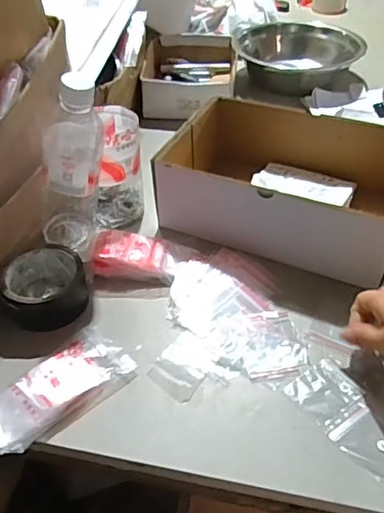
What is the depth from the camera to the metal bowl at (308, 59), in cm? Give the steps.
Edge pixels: (234, 49), (367, 49)
Actual span across the line of sight ≈ 26.0 cm
Span in the image = 367 − 234 = 133 px
Focal length ≈ 490 px
Depth = focal length × actual span ÷ span in the image = 490 × 26.0 ÷ 133 = 95.8 cm
